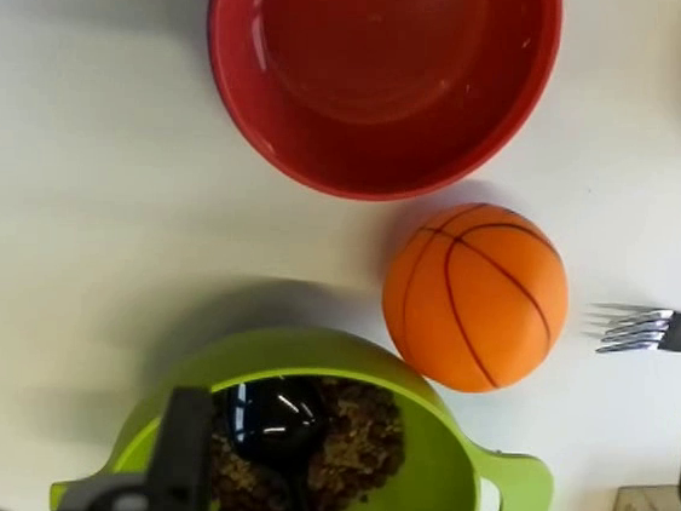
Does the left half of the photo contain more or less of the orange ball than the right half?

Less

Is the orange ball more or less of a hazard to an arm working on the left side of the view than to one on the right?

Less

